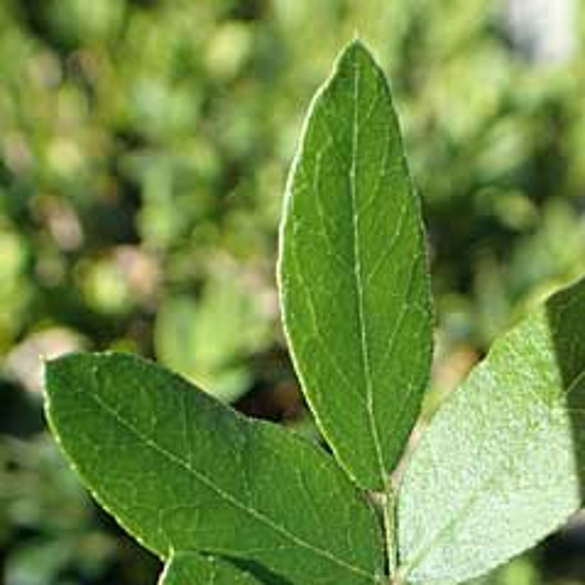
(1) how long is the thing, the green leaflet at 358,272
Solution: 39mm
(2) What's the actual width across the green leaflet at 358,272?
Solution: 13mm
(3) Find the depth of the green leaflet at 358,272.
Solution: 240mm
